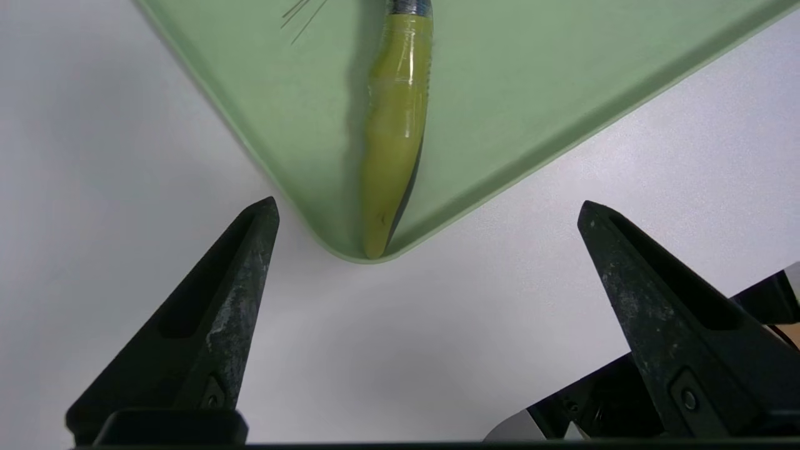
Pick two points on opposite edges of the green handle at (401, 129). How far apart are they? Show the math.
Physical span ≈ 2.7 cm
Endpoints: (366, 126), (424, 131)
Apparent span = √((424 - 366)² + (131 - 126)²) = 58 px
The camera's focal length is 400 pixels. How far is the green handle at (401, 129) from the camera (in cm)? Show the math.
Depth = focal length × physical span / apparent span = 400 × 2.7 / 58 = 18.6 cm
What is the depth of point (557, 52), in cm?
20.4
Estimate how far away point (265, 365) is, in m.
0.249
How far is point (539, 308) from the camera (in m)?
0.244
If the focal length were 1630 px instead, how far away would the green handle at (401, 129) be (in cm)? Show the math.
Depth = focal length × physical span / apparent span = 1630 × 2.7 / 58 = 75.9 cm
